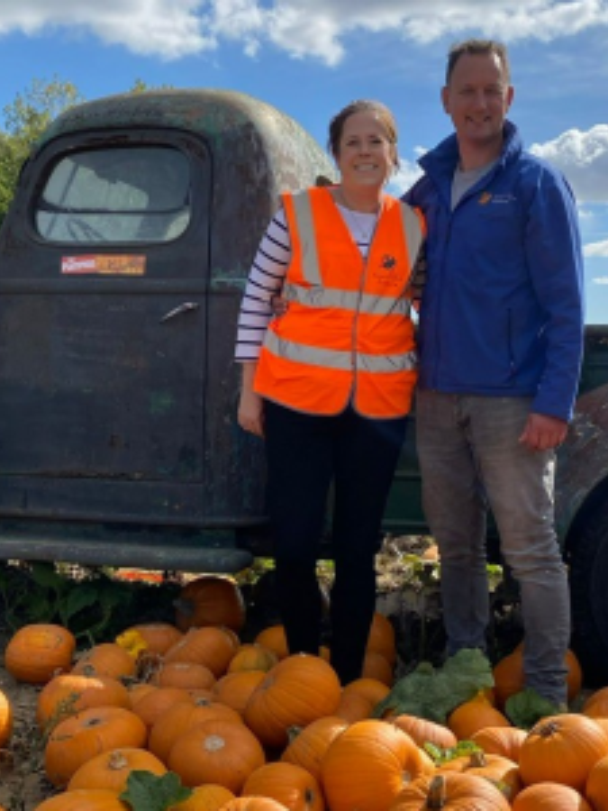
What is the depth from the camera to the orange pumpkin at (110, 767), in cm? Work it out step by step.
Opposite edges: (67, 790), (154, 755)
Real size parallel to the image plane ≈ 23.8 cm
Size in the image = √((154 − 67)² + (790 − 755)²) = 94 px
Focal length ≈ 1100 px
Distance = focal length × real size ÷ size in the image = 1100 × 23.8 ÷ 94 = 278.5 cm
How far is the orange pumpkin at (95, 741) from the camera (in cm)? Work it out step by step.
Opposite edges: (44, 769), (141, 719)
Real size parallel to the image plane ≈ 31.0 cm
Size in the image = √((141 − 44)² + (769 − 719)²) = 109 px
Distance = focal length × real size ÷ size in the image = 1100 × 31.0 ÷ 109 = 312.8 cm
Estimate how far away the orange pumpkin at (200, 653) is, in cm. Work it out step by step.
Opposite edges: (162, 654), (235, 653)
Real size parallel to the image plane ≈ 26.5 cm
Size in the image = √((235 − 162)² + (654 − 653)²) = 73 px
Distance = focal length × real size ÷ size in the image = 1100 × 26.5 ÷ 73 = 399.3 cm
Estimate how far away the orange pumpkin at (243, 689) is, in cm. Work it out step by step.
Opposite edges: (259, 670), (234, 710)
Real size parallel to the image plane ≈ 15.0 cm
Size in the image = √((259 − 234)² + (710 − 670)²) = 47 px
Distance = focal length × real size ÷ size in the image = 1100 × 15.0 ÷ 47 = 351.1 cm
